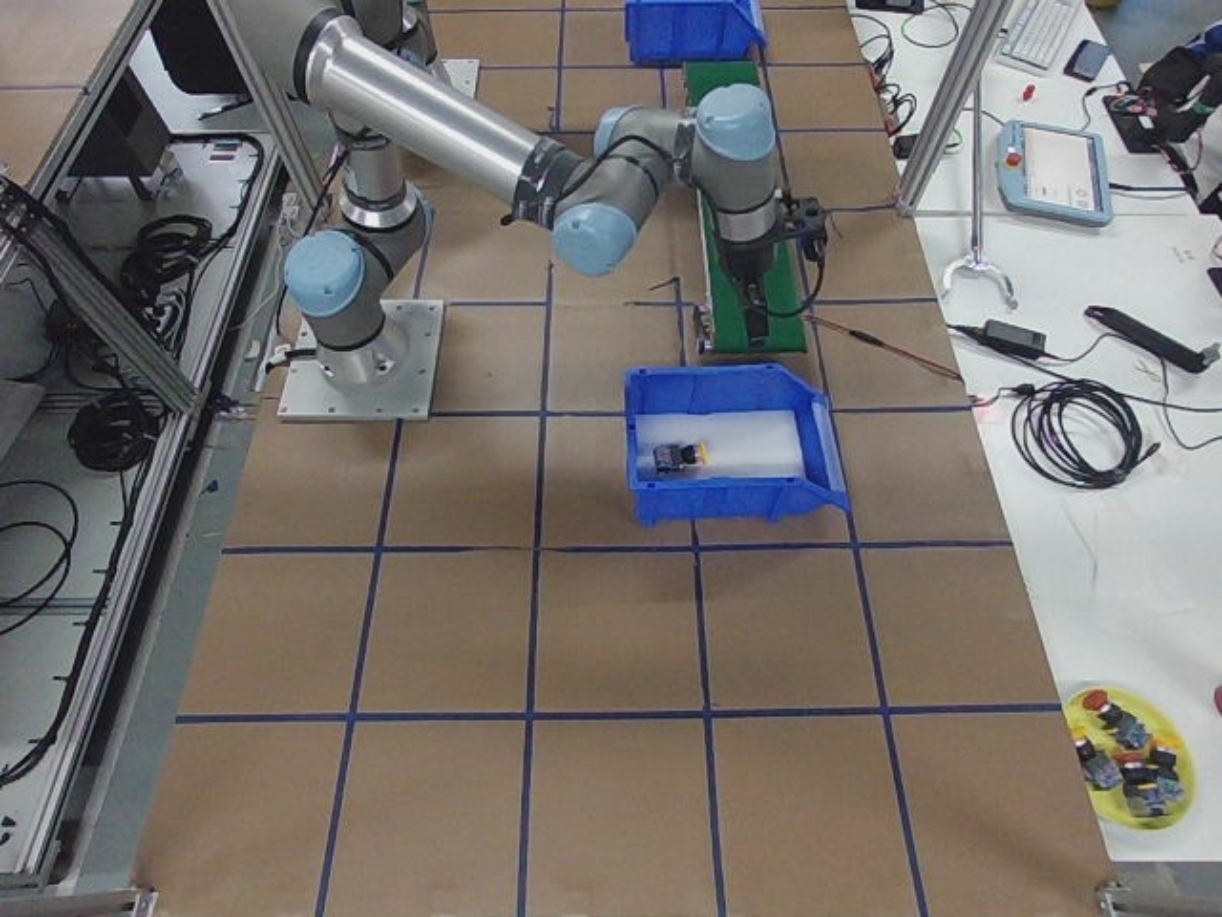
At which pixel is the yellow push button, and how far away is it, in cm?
(667, 457), 107.3 cm
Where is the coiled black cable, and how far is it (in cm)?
(1077, 432), 123.6 cm
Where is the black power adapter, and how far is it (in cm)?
(1024, 341), 131.3 cm
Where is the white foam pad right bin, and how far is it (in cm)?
(741, 446), 109.8 cm
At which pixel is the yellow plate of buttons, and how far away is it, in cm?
(1137, 765), 94.9 cm
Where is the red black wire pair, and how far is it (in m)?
(850, 331), 1.263 m
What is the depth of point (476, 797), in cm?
89.5
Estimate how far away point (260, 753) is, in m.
0.925
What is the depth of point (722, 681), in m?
0.962
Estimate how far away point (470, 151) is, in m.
0.694
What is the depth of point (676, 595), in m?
1.026
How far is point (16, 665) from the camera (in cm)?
162.4
